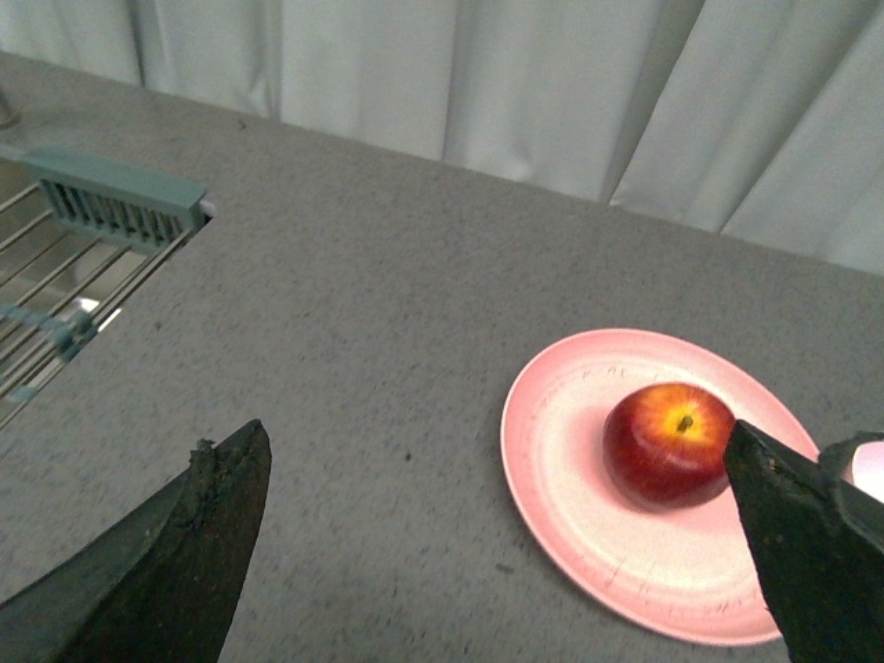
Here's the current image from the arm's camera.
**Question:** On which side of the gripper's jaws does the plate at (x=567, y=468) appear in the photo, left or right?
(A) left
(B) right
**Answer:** (B) right

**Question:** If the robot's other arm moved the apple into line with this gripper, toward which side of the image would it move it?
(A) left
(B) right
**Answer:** (A) left

